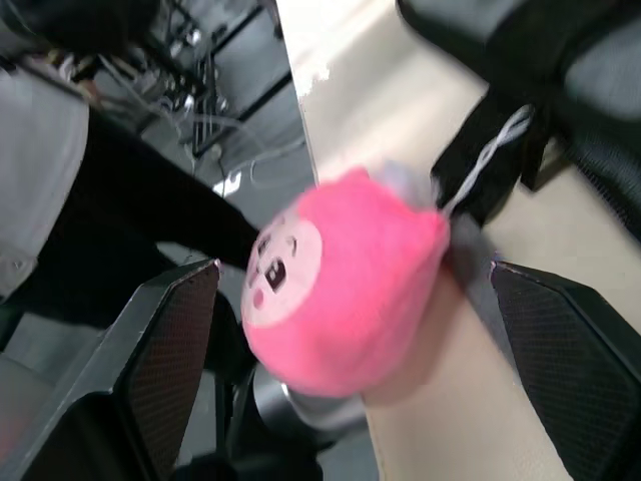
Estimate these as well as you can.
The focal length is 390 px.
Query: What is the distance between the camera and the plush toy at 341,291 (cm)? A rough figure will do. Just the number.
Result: 13
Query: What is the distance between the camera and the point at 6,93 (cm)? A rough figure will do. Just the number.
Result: 47
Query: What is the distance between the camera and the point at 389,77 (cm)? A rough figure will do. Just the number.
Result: 24
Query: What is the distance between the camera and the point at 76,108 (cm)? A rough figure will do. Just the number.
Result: 54
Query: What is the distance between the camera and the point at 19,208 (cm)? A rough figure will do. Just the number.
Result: 48
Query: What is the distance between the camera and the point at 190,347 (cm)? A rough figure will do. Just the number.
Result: 8
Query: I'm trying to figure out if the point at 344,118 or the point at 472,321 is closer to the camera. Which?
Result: point at 472,321
